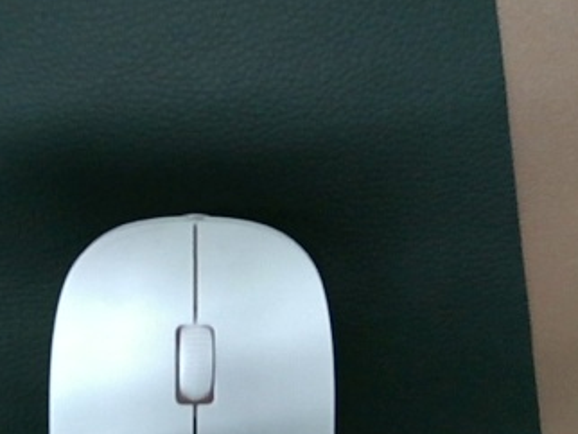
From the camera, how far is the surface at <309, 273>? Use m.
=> 0.14
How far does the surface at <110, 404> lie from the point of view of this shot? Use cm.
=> 13
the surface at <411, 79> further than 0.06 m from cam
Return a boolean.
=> true
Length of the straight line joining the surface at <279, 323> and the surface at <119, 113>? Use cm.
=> 5
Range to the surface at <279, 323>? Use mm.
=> 134
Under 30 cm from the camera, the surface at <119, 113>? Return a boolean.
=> true
